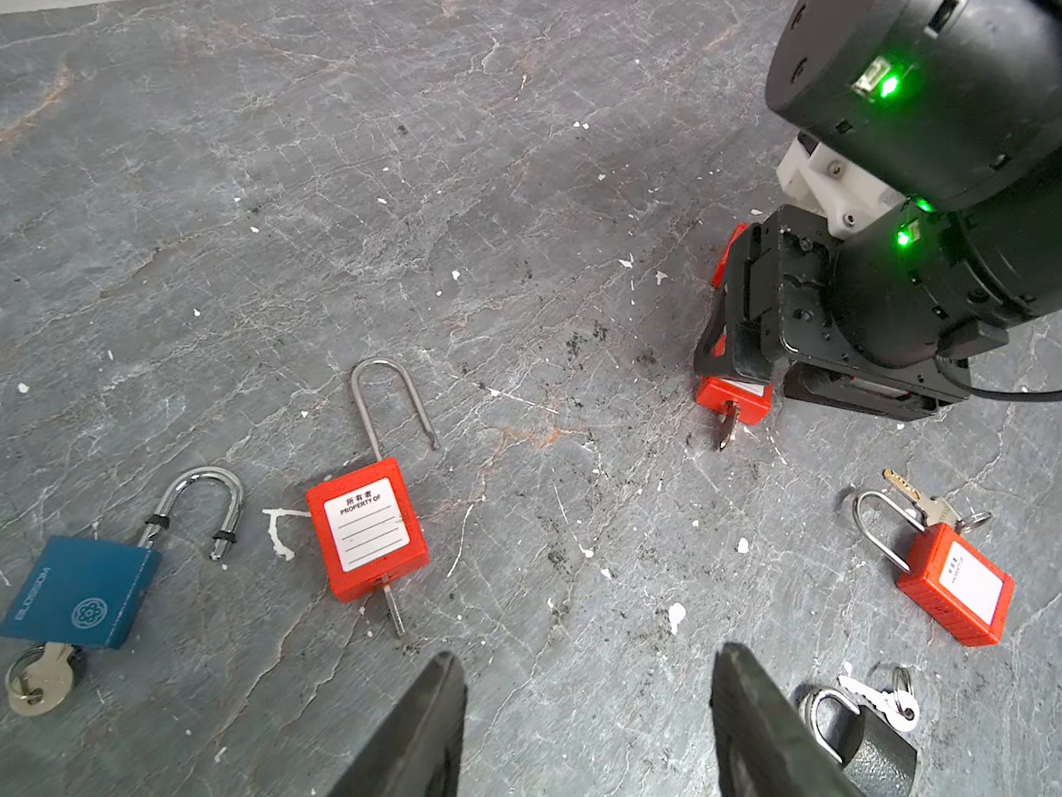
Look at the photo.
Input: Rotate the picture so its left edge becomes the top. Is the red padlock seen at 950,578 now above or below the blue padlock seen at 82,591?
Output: below
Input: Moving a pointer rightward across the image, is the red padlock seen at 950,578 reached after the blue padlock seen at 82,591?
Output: yes
